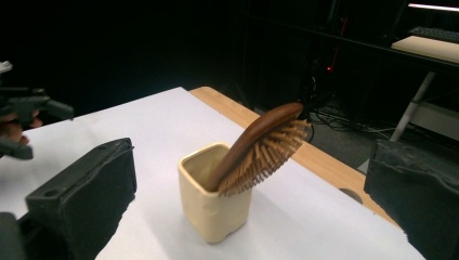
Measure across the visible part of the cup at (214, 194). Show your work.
True size ~ 12.6 cm
Edges: (192, 152), (233, 231)
Apparent size = sqrt((233 - 192)**2 + (231 - 152)**2) = 89 px
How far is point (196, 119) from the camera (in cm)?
58.8
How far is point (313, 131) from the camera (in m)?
1.703
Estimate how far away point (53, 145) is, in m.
0.487
